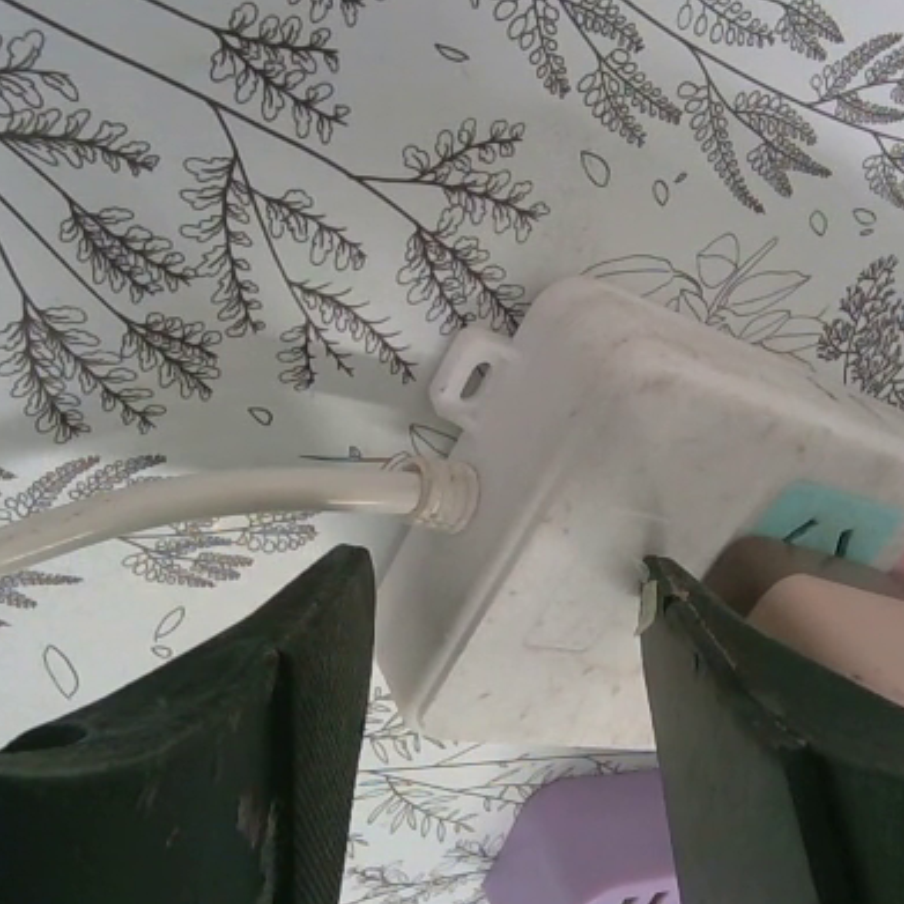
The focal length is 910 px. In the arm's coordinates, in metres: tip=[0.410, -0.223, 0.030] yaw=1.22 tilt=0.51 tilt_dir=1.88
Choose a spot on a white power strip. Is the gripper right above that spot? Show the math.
White power strip: at (630, 435)
Going straight down, the gripper lands at: (502, 568)
Gap right in the image ≈ 0.015 m
Gap up in the image ≈ 0.029 m
Image right, in the arm's axes = (cos(yaw), sin(yaw)) = (cos(1.22), sin(1.22)) = (0.344, 0.939)
Image up, in the arm's axes = (-sin(yaw), cos(yaw)) = (-0.939, 0.344)
Move = gap right · image right + gap up · image up = 0.015 · (0.344, 0.939) + 0.029 · (-0.939, 0.344) = (-0.022, 0.024) m
Goal = tip + move = (0.410, -0.223) + (-0.022, 0.024) = (0.388, -0.199) m
Distance to move = √((-0.022)² + 0.024²) = 0.033 m
Lined up (within 0.02 m)? 0.033 ≥ 0.02, so no
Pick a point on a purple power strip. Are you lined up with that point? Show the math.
Purple power strip: at (583, 886)
Going straight down, the gripper lands at: (502, 568)
Gap right in the image ≈ 0.019 m
Gap up in the image ≈ -0.102 m
Image right, in the arm's axes = (cos(yaw), sin(yaw)) = (cos(1.22), sin(1.22)) = (0.344, 0.939)
Image up, in the arm's axes = (-sin(yaw), cos(yaw)) = (-0.939, 0.344)
Move = gap right · image right + gap up · image up = 0.019 · (0.344, 0.939) + (-0.102) · (-0.939, 0.344) = (0.102, -0.017) m
Goal = tip + move = (0.410, -0.223) + (0.102, -0.017) = (0.512, -0.240) m
Distance to move = √(0.102² + (-0.017)²) = 0.103 m
Lined up (within 0.02 m)? 0.103 ≥ 0.02, so no
